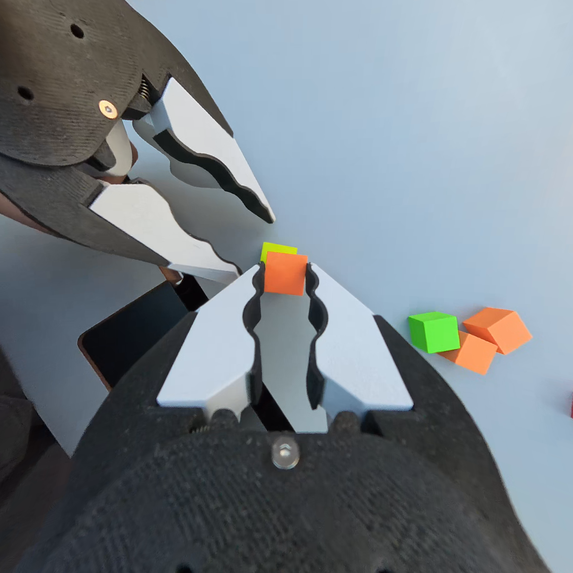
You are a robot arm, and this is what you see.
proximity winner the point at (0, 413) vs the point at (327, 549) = the point at (327, 549)
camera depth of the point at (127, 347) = 8.1 inches
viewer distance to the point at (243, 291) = 4.1 inches
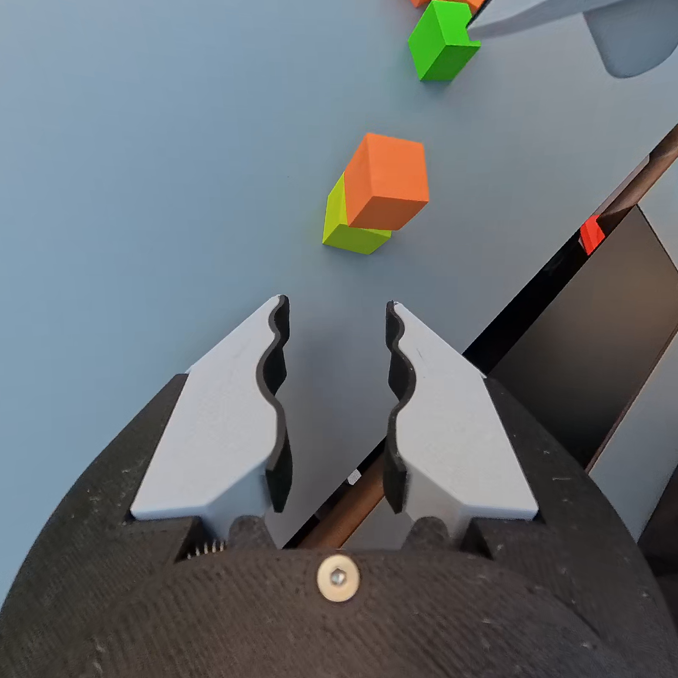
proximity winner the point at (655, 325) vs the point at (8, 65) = the point at (8, 65)
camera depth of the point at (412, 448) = 2.9 inches
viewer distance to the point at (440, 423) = 3.1 inches
